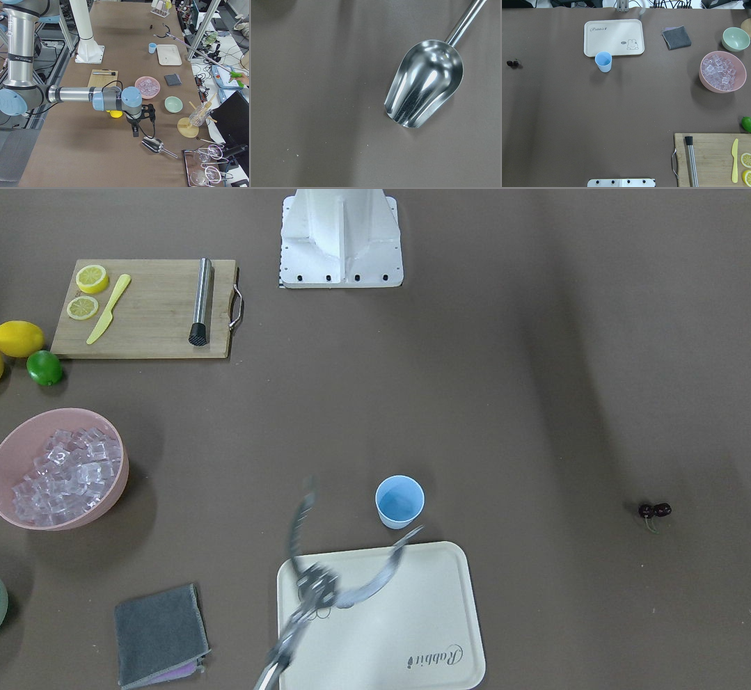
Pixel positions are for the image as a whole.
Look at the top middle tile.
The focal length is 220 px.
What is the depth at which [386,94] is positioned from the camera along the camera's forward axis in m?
0.382

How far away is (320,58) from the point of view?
39.3 centimetres

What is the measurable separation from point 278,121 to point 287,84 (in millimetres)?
64

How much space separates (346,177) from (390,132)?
10.4cm

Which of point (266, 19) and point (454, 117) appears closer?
point (454, 117)

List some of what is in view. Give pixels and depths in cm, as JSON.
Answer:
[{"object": "metal scoop", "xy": [425, 91], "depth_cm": 35.0}]

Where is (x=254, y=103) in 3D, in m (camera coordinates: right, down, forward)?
(-0.207, 0.018, 0.388)

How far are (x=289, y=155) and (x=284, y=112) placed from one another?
0.238 feet

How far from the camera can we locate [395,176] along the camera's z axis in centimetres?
36.6

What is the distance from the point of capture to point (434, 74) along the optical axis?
34.7cm

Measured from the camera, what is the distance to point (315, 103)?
1.261 feet

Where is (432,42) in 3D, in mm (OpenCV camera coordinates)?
(90, -79, 345)

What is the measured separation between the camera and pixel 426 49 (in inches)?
13.66

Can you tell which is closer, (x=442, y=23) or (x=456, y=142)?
(x=456, y=142)

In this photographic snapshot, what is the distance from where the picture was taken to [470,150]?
14.40 inches

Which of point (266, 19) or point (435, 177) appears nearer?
point (435, 177)

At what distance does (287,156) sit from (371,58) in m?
0.216

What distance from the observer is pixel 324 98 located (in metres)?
0.385
